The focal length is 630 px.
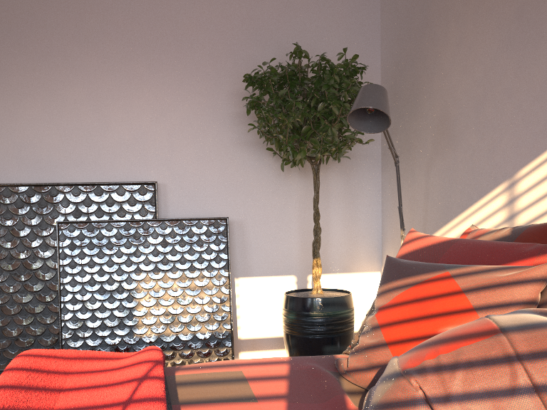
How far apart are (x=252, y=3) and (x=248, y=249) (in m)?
1.56

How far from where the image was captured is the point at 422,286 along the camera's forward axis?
203cm

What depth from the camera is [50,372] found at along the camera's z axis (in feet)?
5.99

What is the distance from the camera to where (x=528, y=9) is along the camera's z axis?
2.72 metres

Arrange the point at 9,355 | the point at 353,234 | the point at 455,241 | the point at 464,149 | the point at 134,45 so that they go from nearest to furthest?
the point at 455,241, the point at 464,149, the point at 9,355, the point at 134,45, the point at 353,234

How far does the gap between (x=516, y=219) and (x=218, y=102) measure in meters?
2.03

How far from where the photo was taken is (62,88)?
3.85 metres

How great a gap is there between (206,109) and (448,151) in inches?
60.3

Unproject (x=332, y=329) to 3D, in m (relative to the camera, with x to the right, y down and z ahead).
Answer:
(0.34, 0.72, 3.61)

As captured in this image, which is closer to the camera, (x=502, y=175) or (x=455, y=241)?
(x=455, y=241)

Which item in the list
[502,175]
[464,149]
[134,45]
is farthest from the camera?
[134,45]

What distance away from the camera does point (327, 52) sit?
4211mm

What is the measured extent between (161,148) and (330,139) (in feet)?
3.57

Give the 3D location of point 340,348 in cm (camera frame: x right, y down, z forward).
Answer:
(39, 84, 365)

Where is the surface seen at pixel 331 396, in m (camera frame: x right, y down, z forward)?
(0.17, 0.55, 1.77)

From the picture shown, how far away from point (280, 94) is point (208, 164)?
2.49ft

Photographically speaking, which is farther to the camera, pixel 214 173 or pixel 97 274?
pixel 214 173

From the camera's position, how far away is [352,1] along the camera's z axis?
4.25 meters

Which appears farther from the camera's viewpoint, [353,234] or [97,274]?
[353,234]

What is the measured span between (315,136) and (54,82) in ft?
5.28

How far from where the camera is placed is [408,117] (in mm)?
3867

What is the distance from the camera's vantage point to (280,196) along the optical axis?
13.6ft

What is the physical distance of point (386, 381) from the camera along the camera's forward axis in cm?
142
